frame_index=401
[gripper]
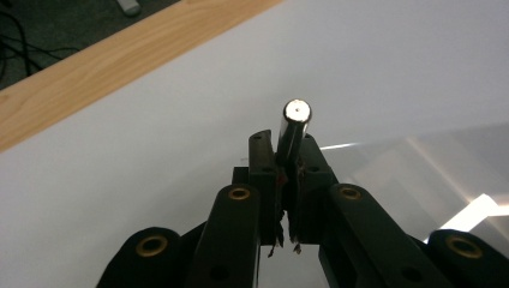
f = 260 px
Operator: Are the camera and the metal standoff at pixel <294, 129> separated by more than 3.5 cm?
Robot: yes
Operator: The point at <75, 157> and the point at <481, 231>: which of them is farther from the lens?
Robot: the point at <75, 157>
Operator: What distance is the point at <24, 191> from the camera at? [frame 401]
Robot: 18.9 cm
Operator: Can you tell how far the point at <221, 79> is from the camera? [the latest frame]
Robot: 22.0 cm
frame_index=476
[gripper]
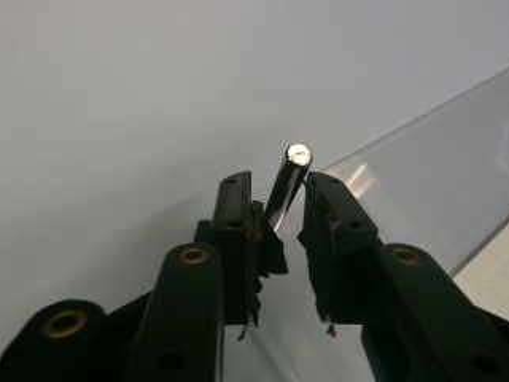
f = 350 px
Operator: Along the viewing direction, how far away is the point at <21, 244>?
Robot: 12.3 cm
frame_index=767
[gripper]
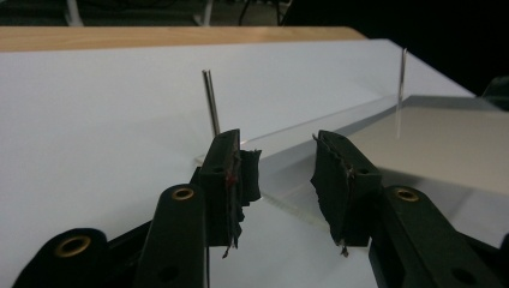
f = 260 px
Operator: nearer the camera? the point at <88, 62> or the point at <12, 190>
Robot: the point at <12, 190>
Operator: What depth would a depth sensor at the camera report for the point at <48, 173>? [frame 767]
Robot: 16.4 cm
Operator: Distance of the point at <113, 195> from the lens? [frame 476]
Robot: 13.6 cm
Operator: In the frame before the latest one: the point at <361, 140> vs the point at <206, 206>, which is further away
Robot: the point at <361, 140>
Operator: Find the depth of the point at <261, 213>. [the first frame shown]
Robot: 8.0 cm
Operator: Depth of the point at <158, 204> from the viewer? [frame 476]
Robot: 13.6 cm
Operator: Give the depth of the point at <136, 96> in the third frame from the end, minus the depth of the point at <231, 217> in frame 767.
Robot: 14.0 cm
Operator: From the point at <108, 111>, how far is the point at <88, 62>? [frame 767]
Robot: 7.5 cm
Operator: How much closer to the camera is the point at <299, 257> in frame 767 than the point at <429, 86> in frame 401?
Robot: 3.6 cm
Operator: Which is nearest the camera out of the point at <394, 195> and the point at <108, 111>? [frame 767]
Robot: the point at <394, 195>
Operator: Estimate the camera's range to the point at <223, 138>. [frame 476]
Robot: 15.4 cm
